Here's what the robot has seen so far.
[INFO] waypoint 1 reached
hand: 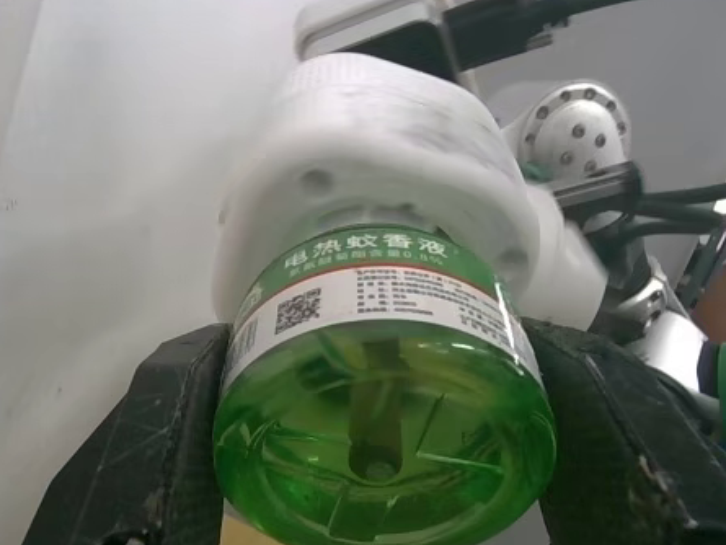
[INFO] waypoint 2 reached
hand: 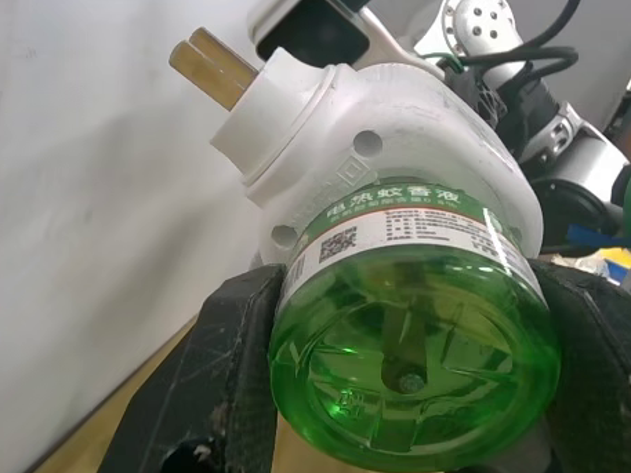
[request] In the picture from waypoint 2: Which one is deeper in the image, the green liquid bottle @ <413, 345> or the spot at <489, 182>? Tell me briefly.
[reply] The spot at <489, 182> lies farther out.
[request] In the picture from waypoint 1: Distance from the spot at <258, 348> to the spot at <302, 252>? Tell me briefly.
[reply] I get 0.6 inches.
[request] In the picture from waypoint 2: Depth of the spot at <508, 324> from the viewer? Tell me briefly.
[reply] Close to 2.9 inches.
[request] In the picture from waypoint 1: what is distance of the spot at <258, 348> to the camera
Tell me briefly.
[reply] Estimated at 2.9 inches.
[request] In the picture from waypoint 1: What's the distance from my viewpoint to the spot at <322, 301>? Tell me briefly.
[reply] Depth: 2.9 inches.
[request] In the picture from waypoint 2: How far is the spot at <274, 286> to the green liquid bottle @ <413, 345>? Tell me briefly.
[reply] 1.0 inches or so.
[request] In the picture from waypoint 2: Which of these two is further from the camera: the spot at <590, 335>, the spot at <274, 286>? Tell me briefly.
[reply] The spot at <274, 286>, I'd say.
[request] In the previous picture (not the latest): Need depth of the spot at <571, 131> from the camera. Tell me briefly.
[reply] Somewhere near 10.2 inches.
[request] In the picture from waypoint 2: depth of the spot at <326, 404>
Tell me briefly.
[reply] It's roughly 3.4 inches from the lens.
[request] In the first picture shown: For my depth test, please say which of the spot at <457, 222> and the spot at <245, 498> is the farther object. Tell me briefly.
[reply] I think the spot at <457, 222>.
